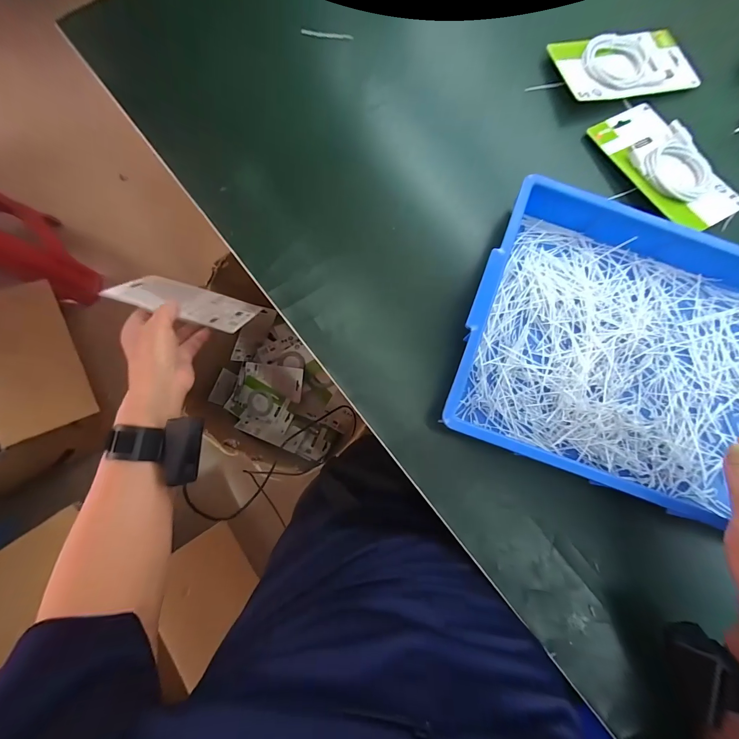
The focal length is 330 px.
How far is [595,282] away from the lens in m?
0.37

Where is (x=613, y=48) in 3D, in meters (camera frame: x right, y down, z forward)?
(0.296, -0.389, 0.400)

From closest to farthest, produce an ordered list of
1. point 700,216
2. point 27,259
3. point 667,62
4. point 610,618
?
point 610,618 < point 700,216 < point 667,62 < point 27,259

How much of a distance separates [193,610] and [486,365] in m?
0.84

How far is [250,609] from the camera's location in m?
0.32

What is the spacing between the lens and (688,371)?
0.36 m

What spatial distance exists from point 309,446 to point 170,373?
2.205 ft

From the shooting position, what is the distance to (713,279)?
1.221ft

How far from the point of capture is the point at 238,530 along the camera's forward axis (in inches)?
42.79

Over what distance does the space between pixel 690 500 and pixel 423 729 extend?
34.9 cm

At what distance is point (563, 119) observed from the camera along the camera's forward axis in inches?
16.37

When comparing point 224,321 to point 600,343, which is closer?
point 600,343

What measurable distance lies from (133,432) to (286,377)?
0.62 meters

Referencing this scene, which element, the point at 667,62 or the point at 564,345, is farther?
the point at 667,62

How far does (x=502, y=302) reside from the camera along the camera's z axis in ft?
1.20

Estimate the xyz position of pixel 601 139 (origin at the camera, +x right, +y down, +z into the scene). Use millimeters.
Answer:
(276, -275, 394)

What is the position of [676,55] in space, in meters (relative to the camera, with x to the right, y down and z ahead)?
(0.380, -0.389, 0.409)

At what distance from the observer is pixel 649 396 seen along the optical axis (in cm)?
35.0

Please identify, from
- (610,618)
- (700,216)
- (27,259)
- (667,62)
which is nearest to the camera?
(610,618)

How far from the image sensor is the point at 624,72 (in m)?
0.39

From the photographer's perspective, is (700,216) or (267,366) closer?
(700,216)

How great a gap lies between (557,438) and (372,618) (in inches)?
9.46

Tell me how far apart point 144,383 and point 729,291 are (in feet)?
2.13
